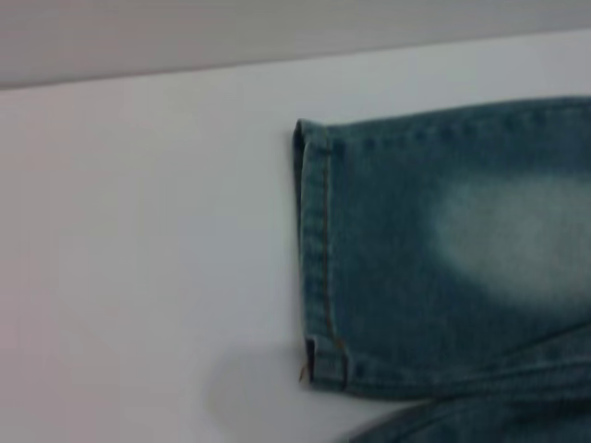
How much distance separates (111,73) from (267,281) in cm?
20.9

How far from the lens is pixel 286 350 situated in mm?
288

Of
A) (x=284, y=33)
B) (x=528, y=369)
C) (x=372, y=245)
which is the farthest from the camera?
(x=284, y=33)

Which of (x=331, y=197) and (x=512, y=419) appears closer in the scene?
(x=512, y=419)

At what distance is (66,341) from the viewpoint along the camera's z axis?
0.290 meters

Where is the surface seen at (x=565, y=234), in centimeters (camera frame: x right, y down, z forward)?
(16.0, 0.6, 32.8)

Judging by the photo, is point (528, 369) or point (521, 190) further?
point (521, 190)

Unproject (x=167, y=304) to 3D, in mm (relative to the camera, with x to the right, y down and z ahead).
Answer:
(-65, 43, 304)

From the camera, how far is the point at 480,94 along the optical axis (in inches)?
16.40

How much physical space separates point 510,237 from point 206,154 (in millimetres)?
195

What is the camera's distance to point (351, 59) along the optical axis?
1.436 ft

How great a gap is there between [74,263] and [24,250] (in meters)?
0.031

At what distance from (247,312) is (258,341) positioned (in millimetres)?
18

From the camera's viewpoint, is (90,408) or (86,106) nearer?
(90,408)

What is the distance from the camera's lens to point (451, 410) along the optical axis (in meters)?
0.257

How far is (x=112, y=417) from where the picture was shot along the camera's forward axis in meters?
0.267

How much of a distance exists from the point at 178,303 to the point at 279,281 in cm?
5.6

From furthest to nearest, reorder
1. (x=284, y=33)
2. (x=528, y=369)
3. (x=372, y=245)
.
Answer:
(x=284, y=33)
(x=372, y=245)
(x=528, y=369)

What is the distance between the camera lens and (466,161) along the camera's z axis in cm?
36.8

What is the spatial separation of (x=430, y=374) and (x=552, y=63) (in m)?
0.295

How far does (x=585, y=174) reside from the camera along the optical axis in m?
0.362

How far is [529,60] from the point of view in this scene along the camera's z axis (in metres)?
0.442

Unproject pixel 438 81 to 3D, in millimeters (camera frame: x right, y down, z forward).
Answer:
(112, -107, 425)
